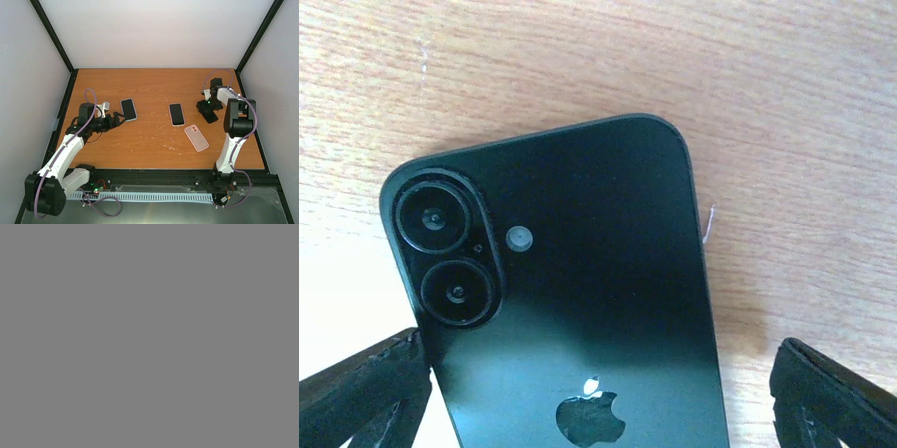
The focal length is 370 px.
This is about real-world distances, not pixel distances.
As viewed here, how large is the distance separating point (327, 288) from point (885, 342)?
0.498ft

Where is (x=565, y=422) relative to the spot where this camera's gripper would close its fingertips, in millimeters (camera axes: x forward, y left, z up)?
(0, 10, -21)

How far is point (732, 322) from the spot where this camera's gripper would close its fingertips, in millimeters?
36

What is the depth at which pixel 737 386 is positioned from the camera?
0.104 meters

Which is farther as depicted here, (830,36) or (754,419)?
(754,419)

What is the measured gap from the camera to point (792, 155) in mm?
89

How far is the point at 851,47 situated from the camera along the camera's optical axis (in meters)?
0.084

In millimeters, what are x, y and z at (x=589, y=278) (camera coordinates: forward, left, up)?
(87, 2, -13)

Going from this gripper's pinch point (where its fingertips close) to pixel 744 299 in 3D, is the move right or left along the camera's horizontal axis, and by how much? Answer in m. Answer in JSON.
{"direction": "right", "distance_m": 0.038}

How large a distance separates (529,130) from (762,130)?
5.5cm

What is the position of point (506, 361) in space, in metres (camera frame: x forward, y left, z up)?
(0.091, 0.023, -0.035)

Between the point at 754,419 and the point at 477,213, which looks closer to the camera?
the point at 477,213

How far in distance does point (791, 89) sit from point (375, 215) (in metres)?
0.105

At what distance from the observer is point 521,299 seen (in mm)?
87

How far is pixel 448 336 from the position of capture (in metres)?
0.089

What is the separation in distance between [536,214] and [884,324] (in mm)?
100

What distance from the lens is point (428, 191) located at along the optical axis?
3.13 inches

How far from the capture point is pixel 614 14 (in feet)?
0.265

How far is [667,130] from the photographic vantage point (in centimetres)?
8.0

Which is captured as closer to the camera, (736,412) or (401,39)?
(401,39)

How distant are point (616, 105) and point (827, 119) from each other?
0.169 feet

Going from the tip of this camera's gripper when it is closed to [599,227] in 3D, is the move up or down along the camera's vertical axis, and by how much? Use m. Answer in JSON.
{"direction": "up", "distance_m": 0.031}

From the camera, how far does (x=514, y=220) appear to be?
8.3 centimetres

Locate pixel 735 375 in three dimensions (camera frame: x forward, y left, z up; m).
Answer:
(0.103, -0.039, -0.044)

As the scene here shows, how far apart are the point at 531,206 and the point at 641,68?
0.133ft
